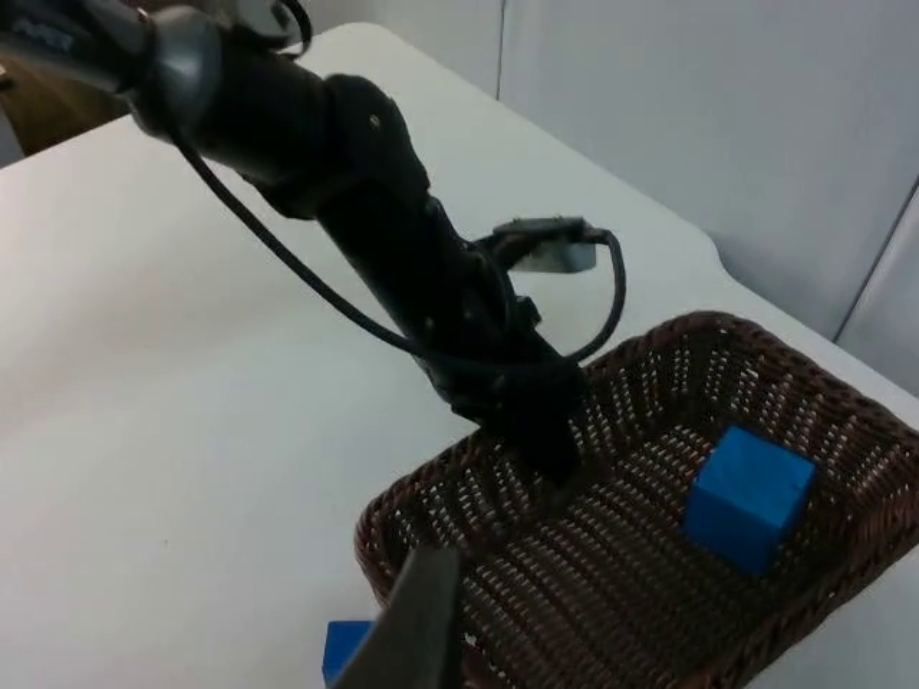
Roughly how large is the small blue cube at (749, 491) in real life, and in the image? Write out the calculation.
Real size ≈ 7.6 cm
Endpoints: (716, 553), (775, 446)
Size in pixels = √((775 - 716)² + (553 - 446)²) = 122 px
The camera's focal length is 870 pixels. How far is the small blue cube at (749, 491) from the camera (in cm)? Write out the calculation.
Depth = focal length · real size / size in pixels = 870 · 7.6 / 122 = 54.2 cm
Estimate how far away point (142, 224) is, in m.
0.753
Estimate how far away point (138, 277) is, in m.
0.712
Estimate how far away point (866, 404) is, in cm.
54.0
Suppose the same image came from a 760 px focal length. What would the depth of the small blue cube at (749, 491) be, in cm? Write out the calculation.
Depth = focal length · real size / size in pixels = 760 · 7.6 / 122 = 47.3 cm
